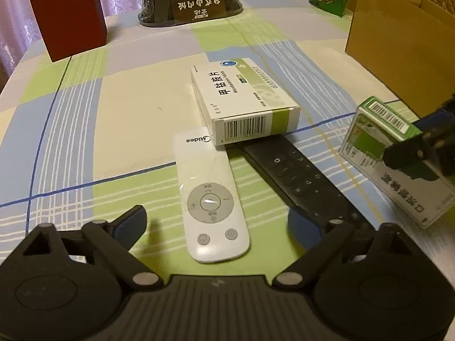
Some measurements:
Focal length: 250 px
For a 3 inches opening, is the white remote seen at (215, 227) narrow enough? Return a boolean. Answer: true
Can you tell how far the cardboard box seen at (242, 104) is from the camera? Use inches. Answer in a sentence. Answer: The cardboard box seen at (242, 104) sits about 7.4 inches away.
Find the depth of the white remote seen at (215, 227). Use inches. Tell me briefly. Answer: Close to 6.0 inches.
Determine the distance from the white remote seen at (215, 227) to the black remote seen at (285, 168). Use inches. Tell me briefly. Answer: roughly 2.8 inches
